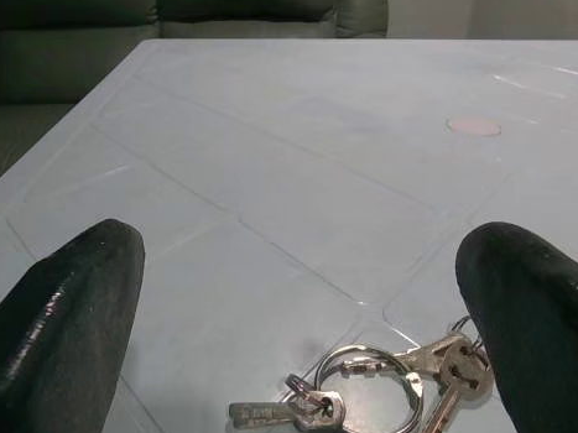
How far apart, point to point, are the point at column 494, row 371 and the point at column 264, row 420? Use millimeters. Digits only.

115

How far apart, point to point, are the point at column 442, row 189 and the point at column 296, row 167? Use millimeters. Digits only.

107

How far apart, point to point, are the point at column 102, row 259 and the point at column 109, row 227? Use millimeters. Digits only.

12

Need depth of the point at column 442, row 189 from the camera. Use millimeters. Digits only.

360

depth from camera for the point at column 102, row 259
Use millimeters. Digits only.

80

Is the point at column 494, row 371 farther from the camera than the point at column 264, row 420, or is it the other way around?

point at column 264, row 420

